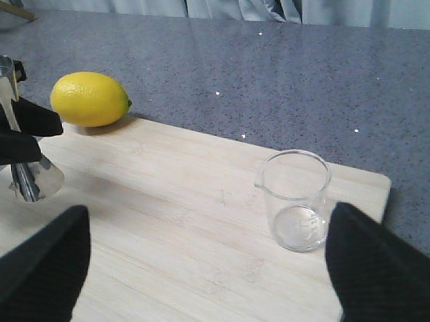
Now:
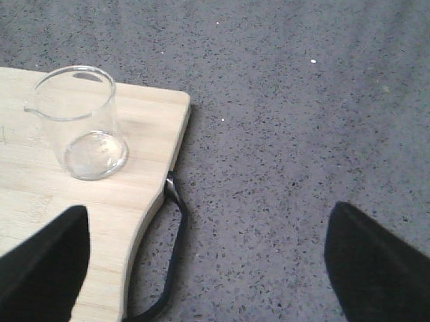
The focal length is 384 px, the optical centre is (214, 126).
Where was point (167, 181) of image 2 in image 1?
hidden
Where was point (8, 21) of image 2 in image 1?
[220, 96]
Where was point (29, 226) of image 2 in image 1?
[246, 284]
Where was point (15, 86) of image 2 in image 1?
[230, 155]
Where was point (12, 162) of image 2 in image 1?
[230, 222]
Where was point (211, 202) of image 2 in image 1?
hidden
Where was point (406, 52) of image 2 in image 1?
out of view
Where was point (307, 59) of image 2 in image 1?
out of view
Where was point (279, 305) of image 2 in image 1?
out of view
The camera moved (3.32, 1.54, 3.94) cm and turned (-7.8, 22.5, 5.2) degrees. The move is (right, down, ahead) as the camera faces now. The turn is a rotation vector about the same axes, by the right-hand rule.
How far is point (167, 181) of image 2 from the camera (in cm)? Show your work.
Match in image 1: hidden, so can't triangulate
Estimated depth ≈ 26.1 cm
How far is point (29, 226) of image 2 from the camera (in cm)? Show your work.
Match in image 1: (246, 284)
Lens distortion: small
Corrected for the turn = (246, 284) rotated by (7.8, -22.5, -5.2) degrees = (105, 233)
Shift in x = 105 − 29 = 76 px
Pixels from centre = 105 − 214 = -109 px
Depth = (focal length × move right − pixels from centre × move ahead) ÷ shift = (384 × 3.32 − (-109) × 3.94) ÷ 76 = (1274.88 − (-429.46)) ÷ 76 = 1704.34 ÷ 76 = 22.4 cm
